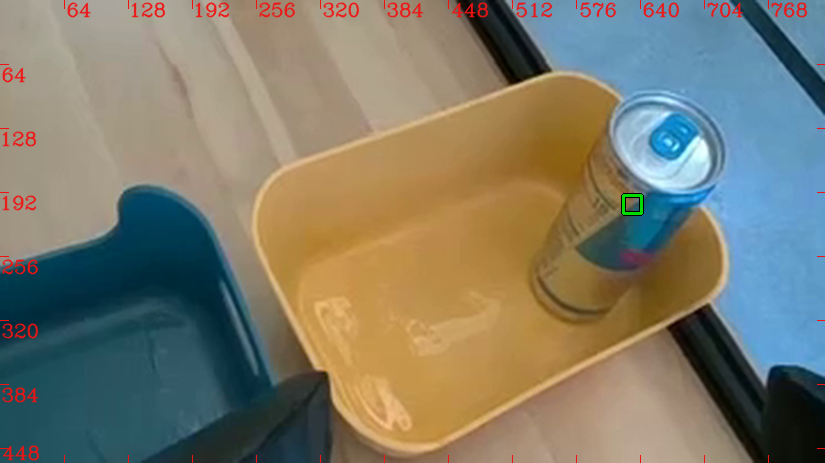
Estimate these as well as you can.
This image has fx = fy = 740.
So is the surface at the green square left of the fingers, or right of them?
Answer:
right
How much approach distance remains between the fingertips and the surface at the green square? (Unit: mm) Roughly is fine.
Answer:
212
